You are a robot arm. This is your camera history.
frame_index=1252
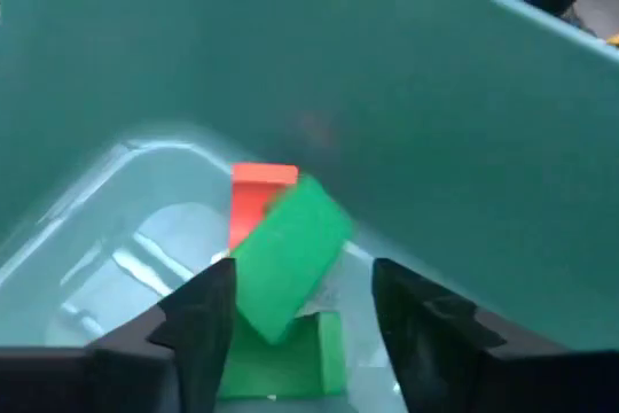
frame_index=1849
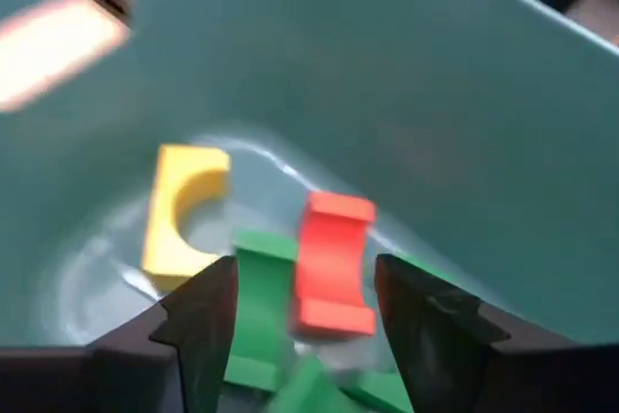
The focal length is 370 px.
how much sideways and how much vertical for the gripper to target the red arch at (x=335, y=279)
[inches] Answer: 0.7 right and 1.2 down
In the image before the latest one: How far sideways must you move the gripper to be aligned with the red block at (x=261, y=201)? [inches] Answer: 0.5 left
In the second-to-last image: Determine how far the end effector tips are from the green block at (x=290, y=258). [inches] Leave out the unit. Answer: 0.7
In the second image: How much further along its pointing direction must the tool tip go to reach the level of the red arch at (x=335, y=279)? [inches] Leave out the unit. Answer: 1.8
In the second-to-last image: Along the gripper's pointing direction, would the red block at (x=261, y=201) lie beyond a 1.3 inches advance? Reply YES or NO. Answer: YES
